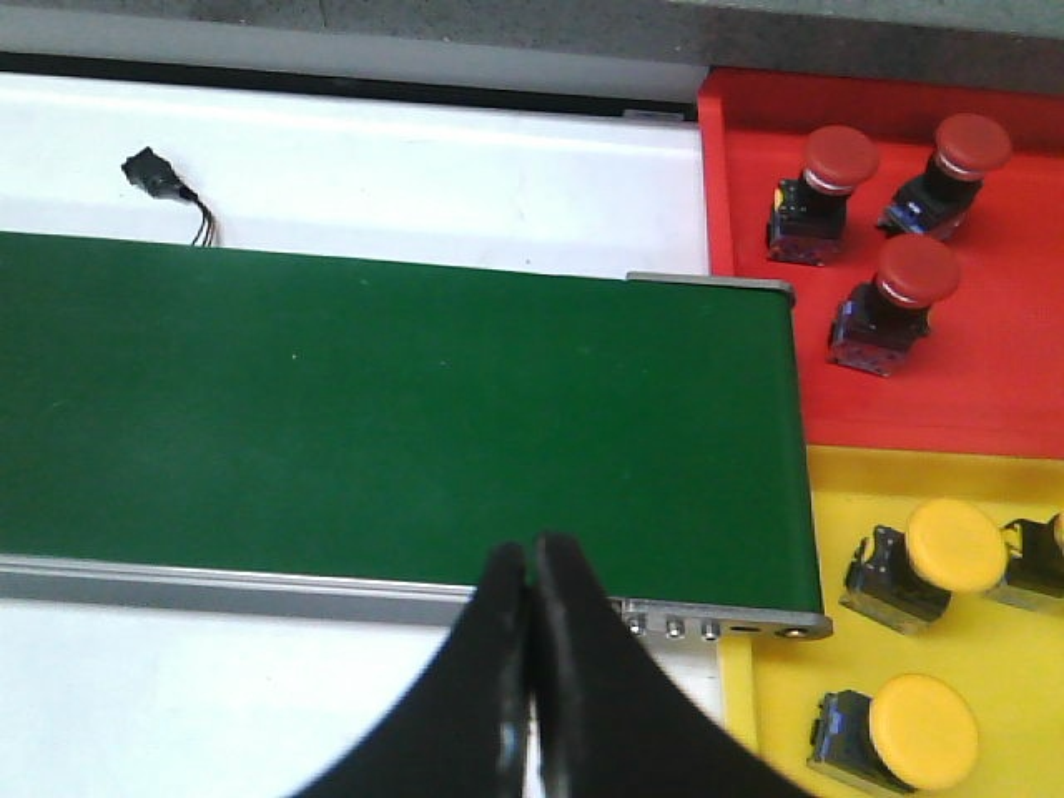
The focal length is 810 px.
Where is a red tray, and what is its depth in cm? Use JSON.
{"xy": [976, 389], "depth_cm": 43.4}
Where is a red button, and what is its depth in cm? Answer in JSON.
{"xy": [918, 275], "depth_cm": 37.6}
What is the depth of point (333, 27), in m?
0.461
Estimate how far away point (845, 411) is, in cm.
42.5
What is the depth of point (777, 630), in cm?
31.4
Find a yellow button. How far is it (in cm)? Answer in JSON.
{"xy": [921, 724], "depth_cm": 28.1}
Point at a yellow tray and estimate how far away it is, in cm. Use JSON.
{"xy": [999, 652], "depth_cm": 36.7}
